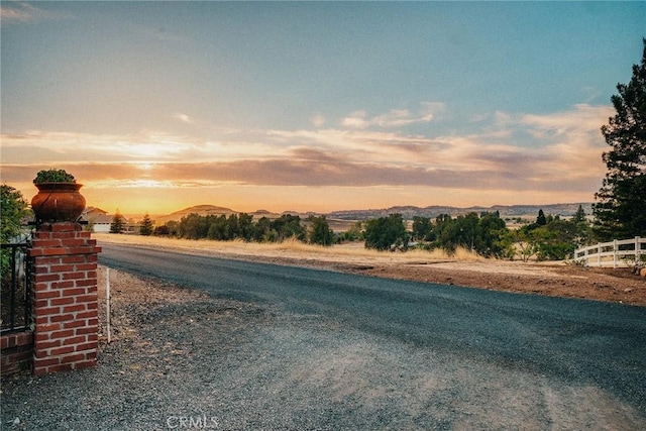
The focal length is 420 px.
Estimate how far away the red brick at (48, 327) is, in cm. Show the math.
Edges: (36, 328), (60, 326)
Real size: about 26.4 cm
Size in the image = sqrt((60 - 36)^2 + (328 - 326)^2) = 24 px
Depth = focal length * real size / size in the image = 420 * 26.4 / 24 = 462.0 cm
